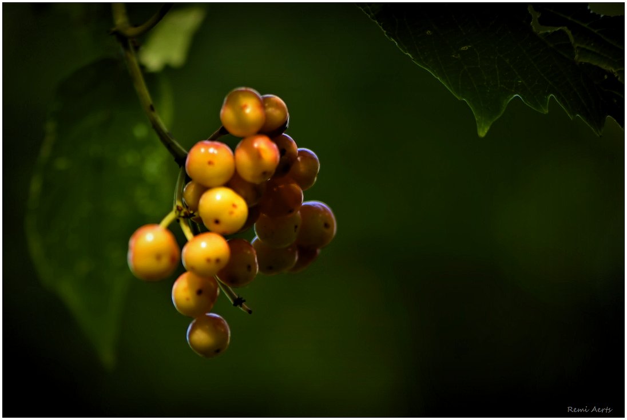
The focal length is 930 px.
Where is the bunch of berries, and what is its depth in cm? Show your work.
Position in the image: (233, 212)
Edges: (188, 341), (286, 106)
Apparent span = √((286 - 188)² + (341 - 106)²) = 255 px
True span ≈ 4.4 cm
Distance from the camera = focal length × true span / apparent span = 930 × 4.4 / 255 = 16.0 cm
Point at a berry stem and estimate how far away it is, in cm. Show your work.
Position in the image: (143, 88)
Edges: (111, 7), (181, 166)
Apparent span = √((181 - 111)² + (166 - 7)²) = 174 px
True span ≈ 3.0 cm
Distance from the camera = focal length × true span / apparent span = 930 × 3.0 / 174 = 16.0 cm
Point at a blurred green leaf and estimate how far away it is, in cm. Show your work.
Position in the image: (96, 197)
Edges: (103, 362), (106, 59)
Apparent span = √((106 - 103)² + (362 - 59)²) = 303 px
True span ≈ 7.0 cm
Distance from the camera = focal length × true span / apparent span = 930 × 7.0 / 303 = 21.5 cm
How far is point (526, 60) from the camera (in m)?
0.176
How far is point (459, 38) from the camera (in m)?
0.174
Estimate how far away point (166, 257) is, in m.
0.151
